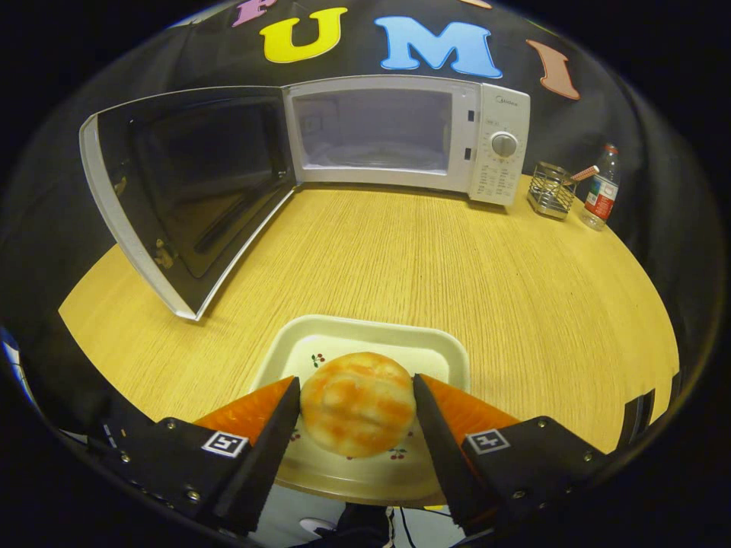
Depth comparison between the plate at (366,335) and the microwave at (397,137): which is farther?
the microwave
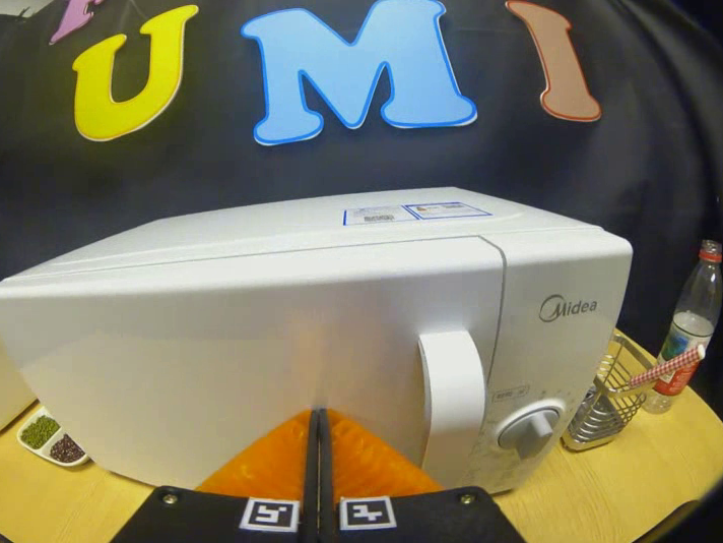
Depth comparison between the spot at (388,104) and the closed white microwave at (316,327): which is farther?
the spot at (388,104)
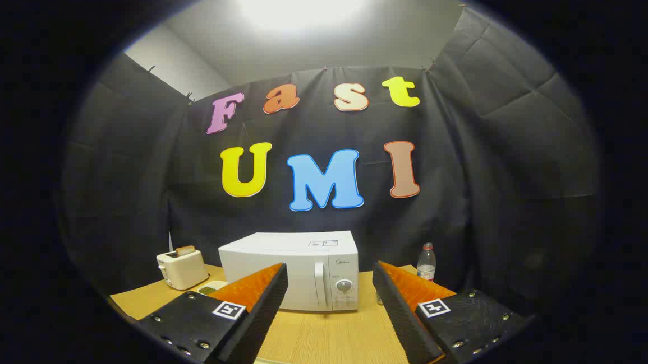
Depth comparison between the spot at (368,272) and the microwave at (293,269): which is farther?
the spot at (368,272)
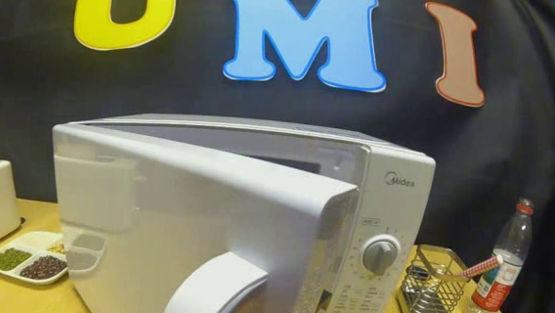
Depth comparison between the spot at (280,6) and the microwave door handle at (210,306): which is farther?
the spot at (280,6)
